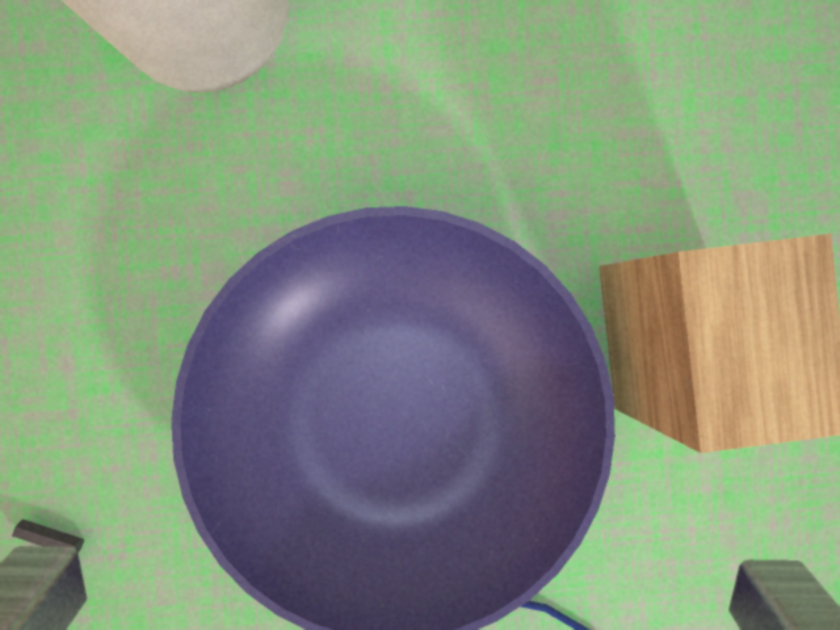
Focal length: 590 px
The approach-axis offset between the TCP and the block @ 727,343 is 7.1 cm.
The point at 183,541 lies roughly 15.9 cm from the fingertips.
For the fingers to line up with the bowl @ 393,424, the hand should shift 0.8 cm to the left.
